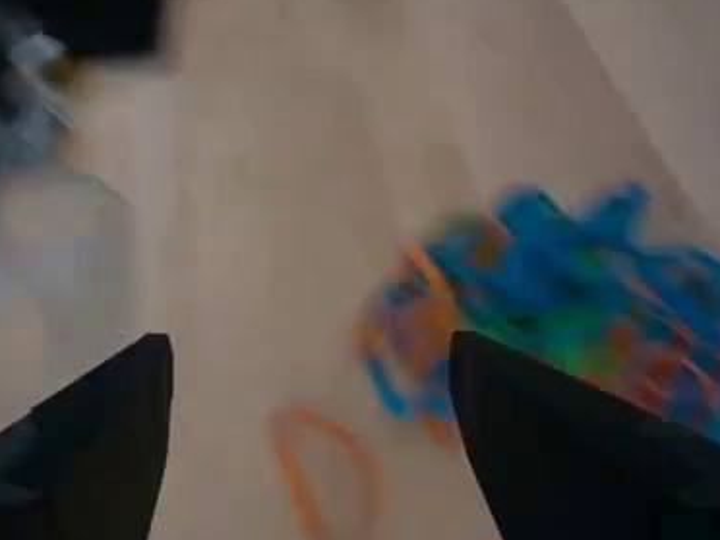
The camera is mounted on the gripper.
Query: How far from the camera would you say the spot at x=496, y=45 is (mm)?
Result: 392 millimeters
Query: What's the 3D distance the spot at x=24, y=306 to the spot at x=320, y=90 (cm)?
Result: 26 centimeters
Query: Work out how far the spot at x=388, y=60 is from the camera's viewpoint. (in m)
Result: 0.42 meters
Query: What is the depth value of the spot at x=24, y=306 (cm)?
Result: 42 centimeters
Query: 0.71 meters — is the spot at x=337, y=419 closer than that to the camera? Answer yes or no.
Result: yes
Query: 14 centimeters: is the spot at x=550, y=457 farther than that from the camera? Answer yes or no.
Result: no
